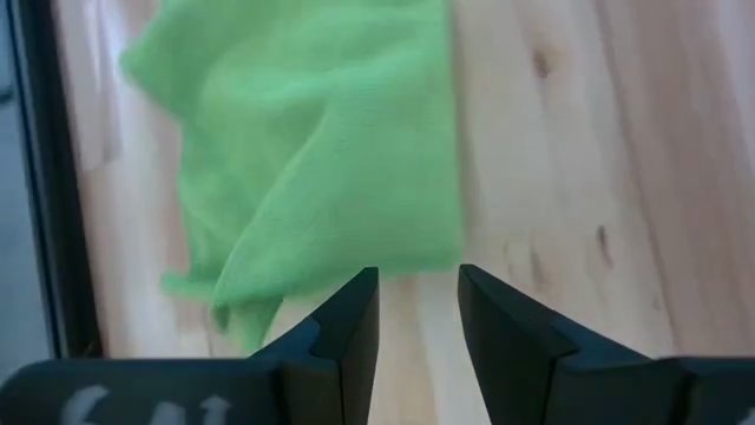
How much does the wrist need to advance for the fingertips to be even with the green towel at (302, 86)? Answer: 7.4 centimeters
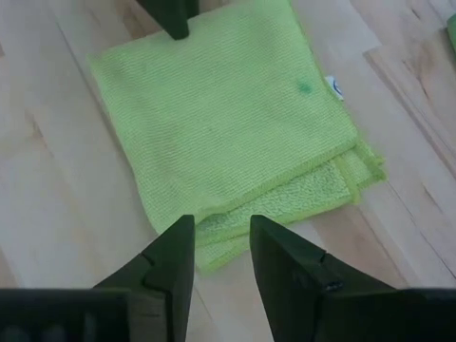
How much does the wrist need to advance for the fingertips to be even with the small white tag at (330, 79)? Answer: 14.3 centimeters
